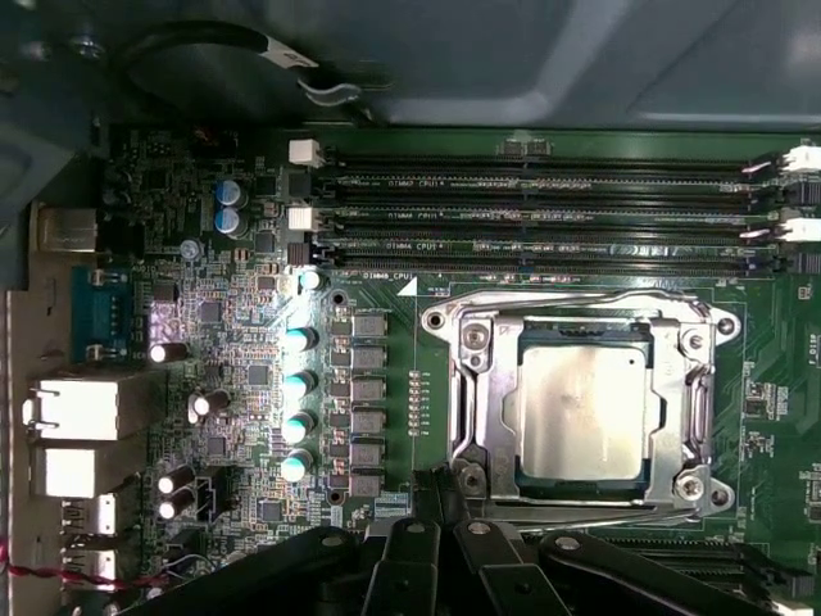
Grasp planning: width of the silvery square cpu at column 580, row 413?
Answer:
I'd estimate 4.0 centimeters.
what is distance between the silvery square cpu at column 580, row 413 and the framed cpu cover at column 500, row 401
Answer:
The distance is about 2.5 centimeters.
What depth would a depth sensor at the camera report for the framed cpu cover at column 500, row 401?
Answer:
It's about 16.0 centimeters away.
